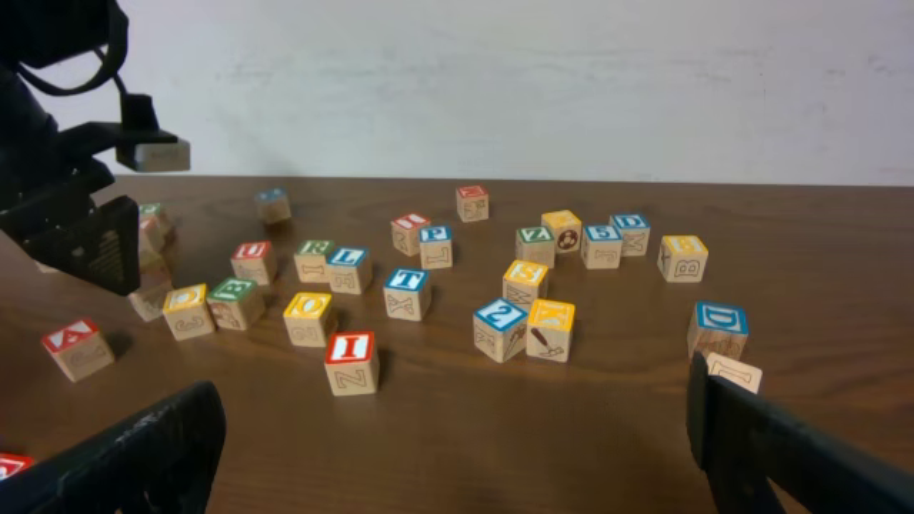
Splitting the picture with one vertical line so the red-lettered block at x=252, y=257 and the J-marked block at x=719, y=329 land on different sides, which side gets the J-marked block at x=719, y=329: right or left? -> Right.
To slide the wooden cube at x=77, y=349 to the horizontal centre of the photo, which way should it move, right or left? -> Right.
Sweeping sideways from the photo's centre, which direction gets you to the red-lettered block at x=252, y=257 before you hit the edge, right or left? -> Left.
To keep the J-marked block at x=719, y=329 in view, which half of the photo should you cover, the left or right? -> Left.
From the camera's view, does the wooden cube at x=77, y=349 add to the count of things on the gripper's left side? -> Yes.
